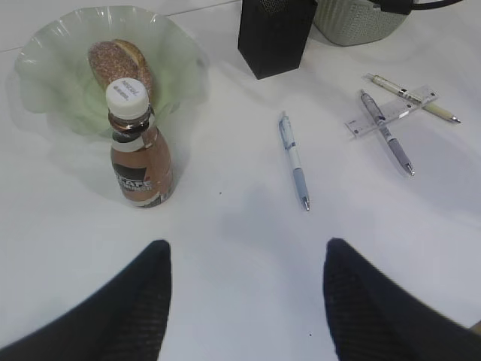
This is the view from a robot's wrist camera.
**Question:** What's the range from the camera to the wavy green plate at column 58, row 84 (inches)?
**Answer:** 18.8 in, roughly.

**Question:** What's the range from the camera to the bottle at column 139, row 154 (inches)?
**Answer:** 13.3 in, roughly.

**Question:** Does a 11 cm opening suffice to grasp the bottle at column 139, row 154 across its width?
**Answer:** Yes.

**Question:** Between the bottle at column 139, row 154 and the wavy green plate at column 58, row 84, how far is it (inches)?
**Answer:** It's about 8.6 in.

